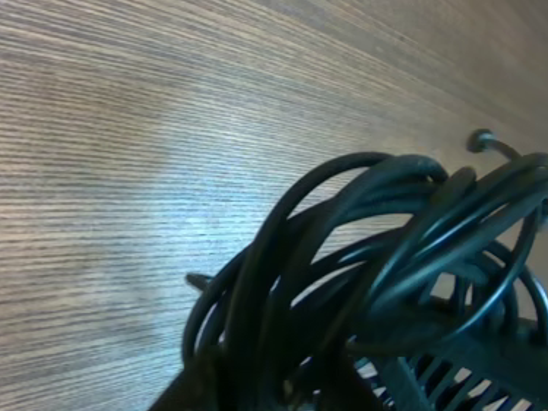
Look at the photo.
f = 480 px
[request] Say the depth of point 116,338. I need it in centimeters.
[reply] That's 20 centimeters.
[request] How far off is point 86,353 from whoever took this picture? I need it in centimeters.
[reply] The camera is 19 centimeters from point 86,353.
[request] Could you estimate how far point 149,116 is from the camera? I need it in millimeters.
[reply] The depth is 202 millimeters.
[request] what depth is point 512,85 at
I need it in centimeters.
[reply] Maybe 49 centimeters.
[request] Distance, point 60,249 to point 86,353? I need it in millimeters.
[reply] approx 44 millimeters
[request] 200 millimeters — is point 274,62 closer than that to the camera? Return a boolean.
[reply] False
